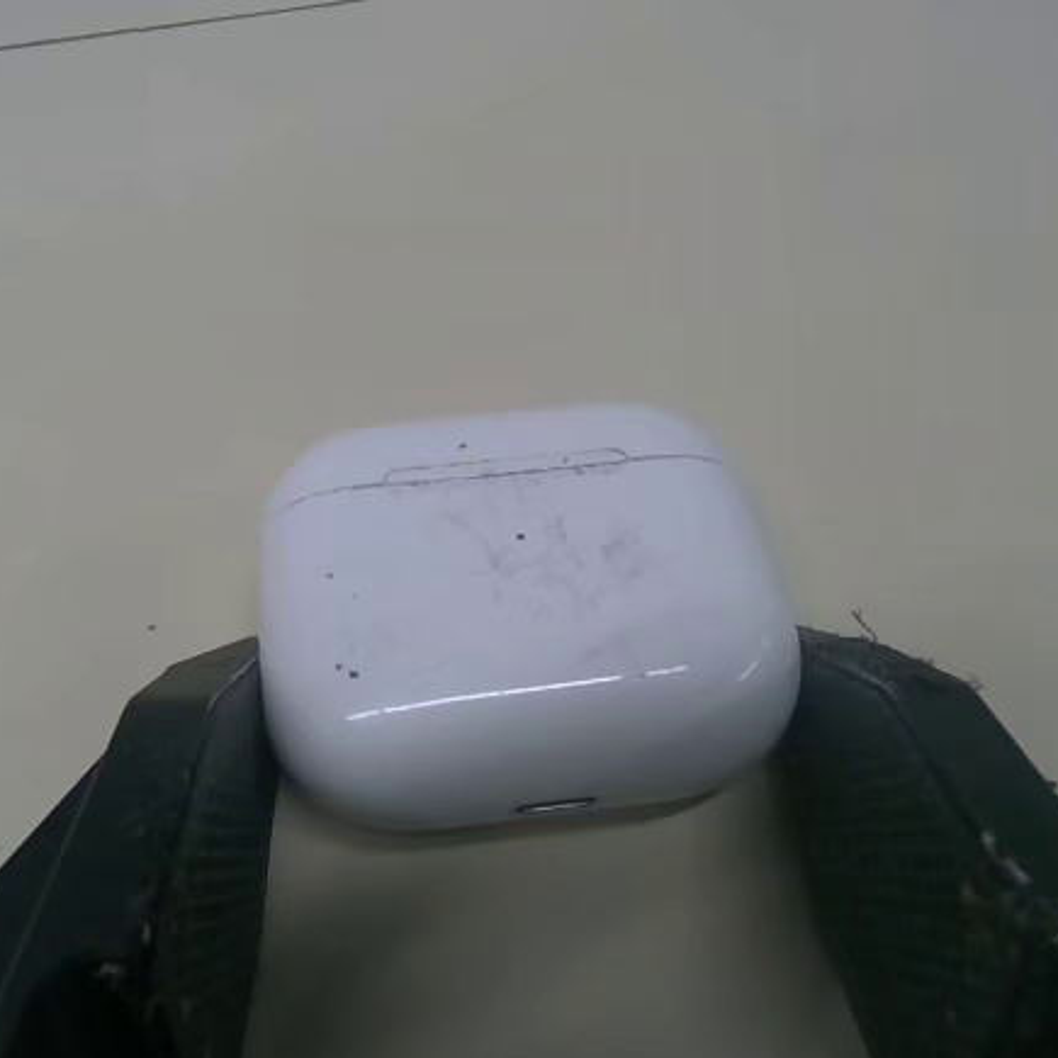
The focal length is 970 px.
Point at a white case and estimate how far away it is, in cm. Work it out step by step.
Position in the image: (529, 614)
Edges: (261, 644), (778, 585)
Span in the image = √((778 - 261)² + (644 - 585)²) = 520 px
Physical span ≈ 4.8 cm
Distance from the camera = focal length · physical span / span in the image = 970 · 4.8 / 520 = 9.0 cm
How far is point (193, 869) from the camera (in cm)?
6.6
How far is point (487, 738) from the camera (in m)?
0.08
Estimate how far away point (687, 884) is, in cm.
9.7
